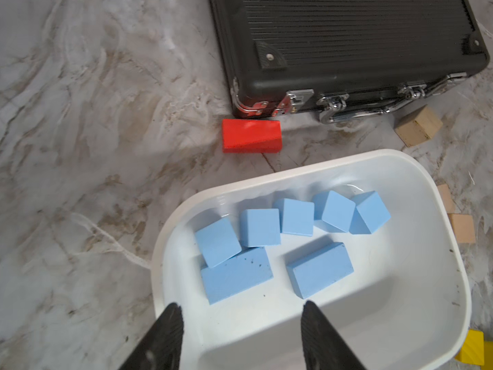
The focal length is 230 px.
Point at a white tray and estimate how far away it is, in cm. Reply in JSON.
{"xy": [397, 309], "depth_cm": 23.2}
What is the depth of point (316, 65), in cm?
20.3
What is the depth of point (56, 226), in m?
0.191
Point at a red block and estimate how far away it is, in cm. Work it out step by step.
Position in the image: (250, 136)
Edge pixels: (222, 136), (281, 136)
Apparent span = 281 − 222 = 59 px
Physical span ≈ 6.0 cm
Depth = focal length × physical span / apparent span = 230 × 6.0 / 59 = 23.4 cm
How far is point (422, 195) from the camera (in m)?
0.212
